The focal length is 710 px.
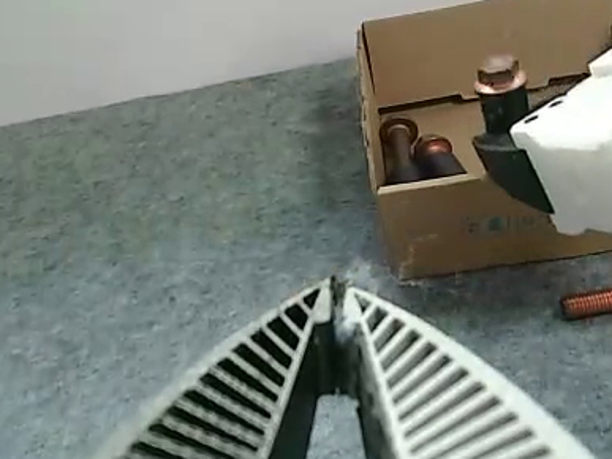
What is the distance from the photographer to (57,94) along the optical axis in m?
0.484

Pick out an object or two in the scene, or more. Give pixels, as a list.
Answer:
- box (554, 228)

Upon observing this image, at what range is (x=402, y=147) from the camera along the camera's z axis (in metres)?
0.361

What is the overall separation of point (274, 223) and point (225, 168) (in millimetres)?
62

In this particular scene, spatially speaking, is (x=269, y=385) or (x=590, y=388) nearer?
(x=269, y=385)

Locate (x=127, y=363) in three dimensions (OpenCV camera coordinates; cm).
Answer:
(-7.4, 5.5, 31.0)

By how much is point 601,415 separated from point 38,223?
11.73 inches

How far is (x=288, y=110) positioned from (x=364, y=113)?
0.391 feet

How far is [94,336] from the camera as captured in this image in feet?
1.072

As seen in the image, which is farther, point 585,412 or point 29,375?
point 29,375

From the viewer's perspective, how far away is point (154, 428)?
96mm

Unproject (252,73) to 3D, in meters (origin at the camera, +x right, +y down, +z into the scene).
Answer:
(-0.036, -0.105, 0.481)

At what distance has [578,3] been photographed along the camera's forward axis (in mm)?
372

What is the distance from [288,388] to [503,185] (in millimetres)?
152

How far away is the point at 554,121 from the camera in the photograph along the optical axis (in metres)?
0.206

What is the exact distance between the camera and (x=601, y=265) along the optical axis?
293 mm

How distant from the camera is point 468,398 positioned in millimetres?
97

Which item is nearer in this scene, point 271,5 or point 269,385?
point 269,385
